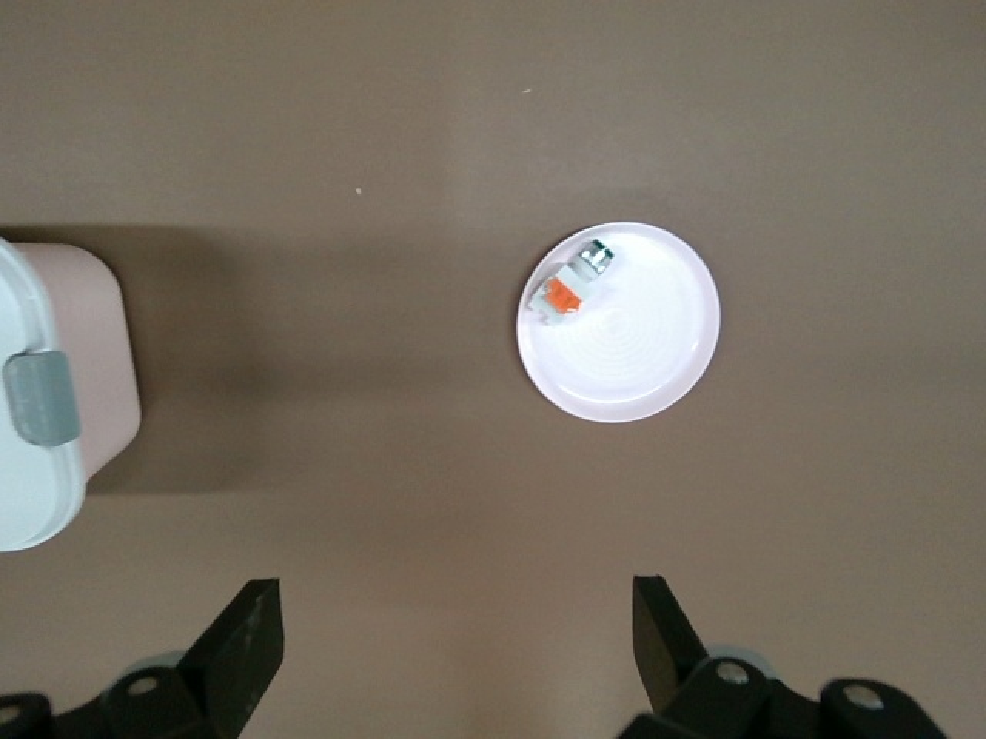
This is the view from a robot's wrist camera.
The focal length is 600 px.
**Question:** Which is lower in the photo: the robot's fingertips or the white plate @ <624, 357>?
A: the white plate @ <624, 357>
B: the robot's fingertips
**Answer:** B

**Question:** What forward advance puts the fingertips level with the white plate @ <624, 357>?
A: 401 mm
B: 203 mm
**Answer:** A

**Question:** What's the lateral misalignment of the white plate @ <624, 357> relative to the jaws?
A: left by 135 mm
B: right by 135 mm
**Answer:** B

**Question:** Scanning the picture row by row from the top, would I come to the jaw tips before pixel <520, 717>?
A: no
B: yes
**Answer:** B

